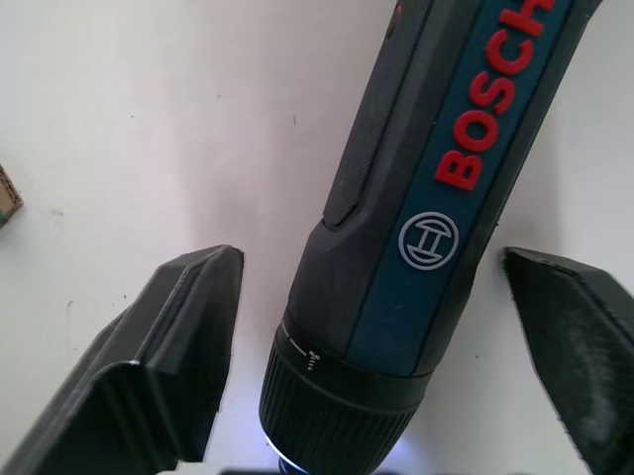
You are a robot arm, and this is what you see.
Q: is the camera less than 120 millimeters away from point column 482, row 237
Answer yes or no.
A: Yes
Q: So how far away from us is point column 427, row 62 in this picture?
A: Roughly 68 millimeters
Q: Find the distance between point column 475, row 265 and the camera.
A: Roughly 81 millimeters
Q: distance from camera to point column 428, row 242?
A: Roughly 78 millimeters
Q: How far is point column 310, row 82 from me, looking through this camera?
A: Roughly 101 millimeters
Q: Which one is closer up, point column 375, row 229 or point column 66, row 317?
A: Point column 375, row 229
